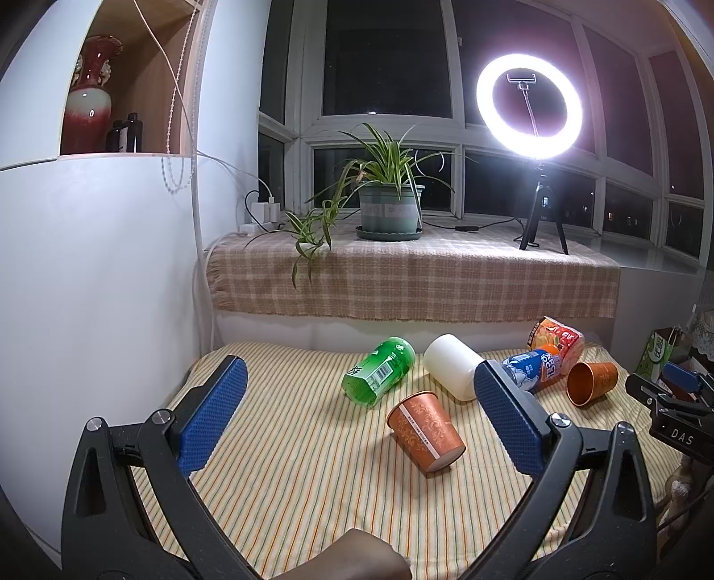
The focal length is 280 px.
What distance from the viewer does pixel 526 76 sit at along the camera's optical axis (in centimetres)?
39.8

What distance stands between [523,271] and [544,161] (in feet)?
0.905

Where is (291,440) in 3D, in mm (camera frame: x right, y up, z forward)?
(-85, -202, 305)

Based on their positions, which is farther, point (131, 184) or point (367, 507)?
point (131, 184)

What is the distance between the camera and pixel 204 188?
1.603 feet

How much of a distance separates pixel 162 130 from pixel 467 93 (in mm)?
1193

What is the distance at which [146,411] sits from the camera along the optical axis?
1.053ft

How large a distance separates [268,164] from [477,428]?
41.46 inches

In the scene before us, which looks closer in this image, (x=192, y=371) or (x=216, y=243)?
(x=192, y=371)

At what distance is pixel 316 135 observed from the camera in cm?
107.4

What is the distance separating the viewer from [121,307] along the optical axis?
0.296m

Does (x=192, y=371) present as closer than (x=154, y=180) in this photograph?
No

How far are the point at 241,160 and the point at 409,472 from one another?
2.446 ft

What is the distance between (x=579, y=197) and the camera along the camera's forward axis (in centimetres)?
106.5

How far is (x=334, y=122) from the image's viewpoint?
105.3cm

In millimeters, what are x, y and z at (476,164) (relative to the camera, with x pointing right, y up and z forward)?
(536, 538, 1081)

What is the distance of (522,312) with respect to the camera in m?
0.476

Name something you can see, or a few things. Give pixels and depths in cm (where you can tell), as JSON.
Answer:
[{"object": "orange patterned paper cup", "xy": [424, 429], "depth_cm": 26.3}, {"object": "white cabinet", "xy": [89, 276]}, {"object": "striped table", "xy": [313, 481], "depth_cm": 24.7}]
